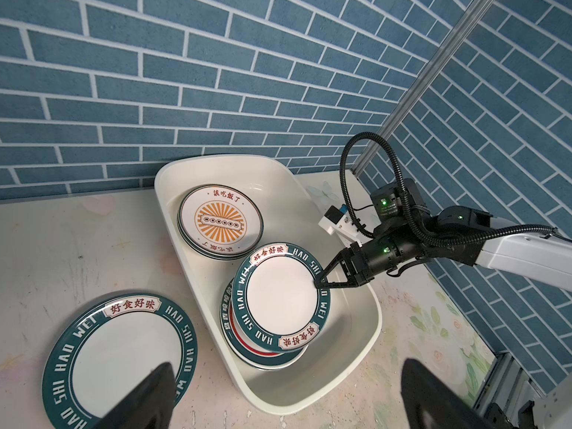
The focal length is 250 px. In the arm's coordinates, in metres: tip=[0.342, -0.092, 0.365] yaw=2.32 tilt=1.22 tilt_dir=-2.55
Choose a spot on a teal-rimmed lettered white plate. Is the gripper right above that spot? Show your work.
Teal-rimmed lettered white plate: at (134, 332)
Going straight down, the gripper lands: below the picture
Gap right in the picture ≈ -0.098 m
Gap up in the picture ≈ 0.120 m
Picture right, in the arm's axes = (cos(yaw), sin(yaw)) = (cos(2.32), sin(2.32)) = (-0.681, 0.732)
Picture up, in the arm's axes = (-sin(yaw), cos(yaw)) = (-0.732, -0.681)
Move = gap right × picture right + gap up × picture up = -0.098 × (-0.681, 0.732) + 0.120 × (-0.732, -0.681) = (-0.021, -0.153) m
New position = tip + move = (0.342, -0.092) + (-0.021, -0.153) = (0.321, -0.245) m
Distance to move = √((-0.021)² + (-0.153)²) = 0.154 m
Lined up (within 0.02 m)? 0.154 ≥ 0.02, so no
